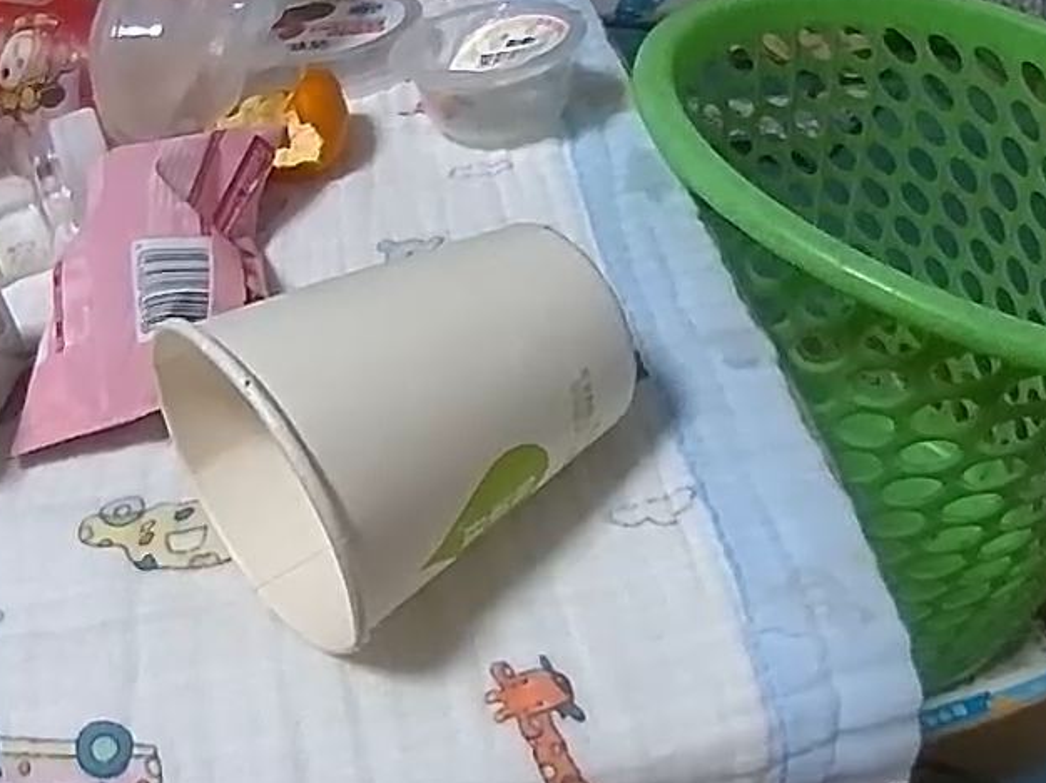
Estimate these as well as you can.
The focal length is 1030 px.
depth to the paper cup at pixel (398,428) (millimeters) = 182
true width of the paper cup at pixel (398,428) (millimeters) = 61
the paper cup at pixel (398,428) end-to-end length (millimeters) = 103
